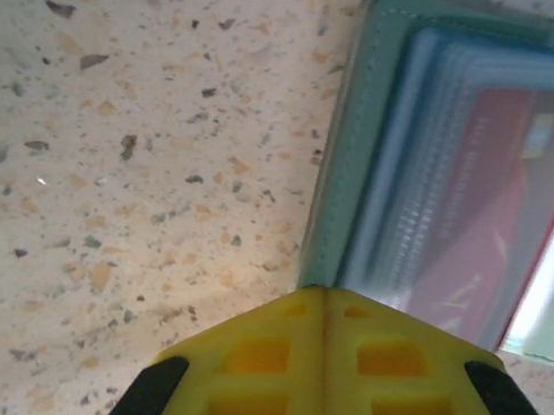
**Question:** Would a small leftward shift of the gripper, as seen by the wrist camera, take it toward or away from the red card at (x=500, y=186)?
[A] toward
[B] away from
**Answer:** [B] away from

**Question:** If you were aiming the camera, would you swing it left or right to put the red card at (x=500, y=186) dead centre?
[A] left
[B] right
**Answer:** [B] right

